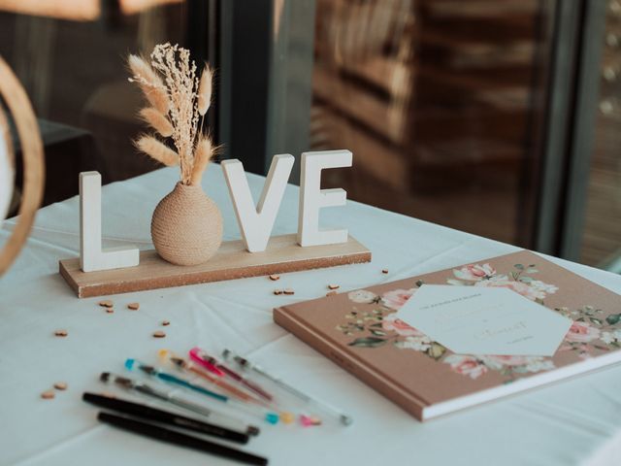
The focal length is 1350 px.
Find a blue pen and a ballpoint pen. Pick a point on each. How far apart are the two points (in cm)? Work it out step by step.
Blue pen: pixel (197, 387), depth ≈ 106.6 cm
Ballpoint pen: pixel (165, 417), depth ≈ 102.2 cm
Difference across the image ≈ 2.7 cm
Depth difference = 106.6 − 102.2 = 4.4 cm
Straight-line distance = √(difference across the image² + depth difference²) = √(2.7² + 4.4²) = 5.2 cm
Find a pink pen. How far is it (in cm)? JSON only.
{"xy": [228, 372], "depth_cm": 109.2}
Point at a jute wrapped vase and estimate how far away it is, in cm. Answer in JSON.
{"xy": [186, 226], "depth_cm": 125.9}
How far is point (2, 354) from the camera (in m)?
1.117
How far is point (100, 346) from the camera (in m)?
1.138
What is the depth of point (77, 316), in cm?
119.1
